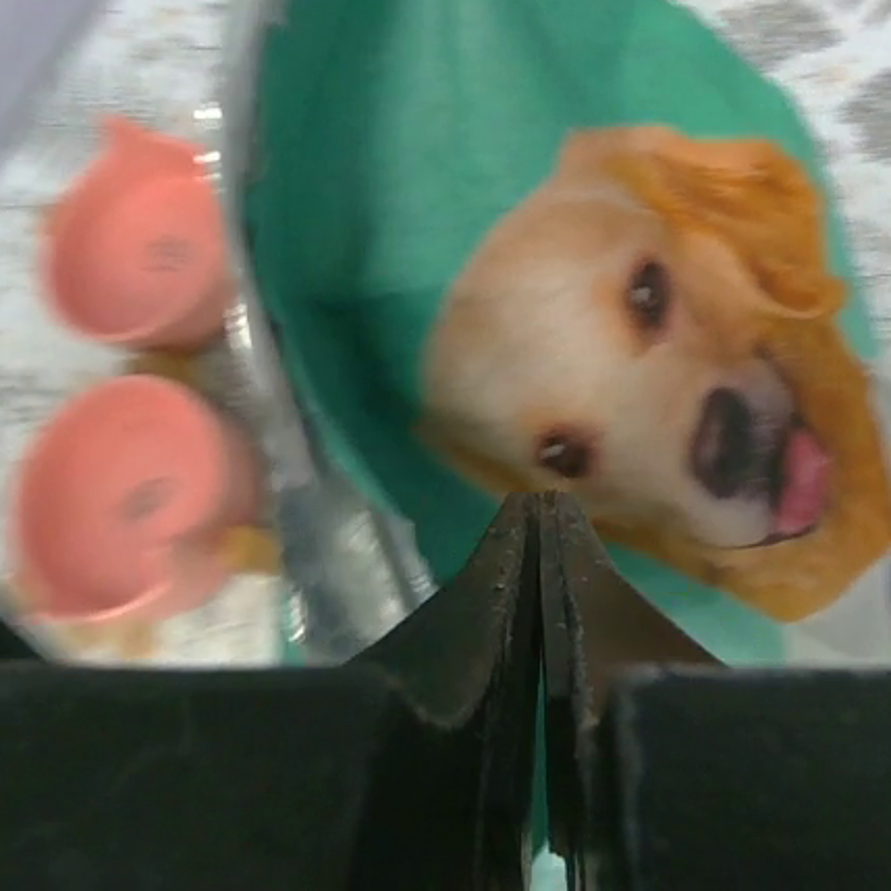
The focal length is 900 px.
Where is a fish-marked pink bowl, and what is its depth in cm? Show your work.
Pixel: (138, 484)
Edge pixels: (136, 376), (136, 617)
Size in pixels = 617 - 376 = 241 px
Actual size ~ 12.7 cm
Depth = focal length * actual size / size in pixels = 900 * 12.7 / 241 = 47.4 cm
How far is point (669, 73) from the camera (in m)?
0.160
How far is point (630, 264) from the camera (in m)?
0.155
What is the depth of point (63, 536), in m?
0.484
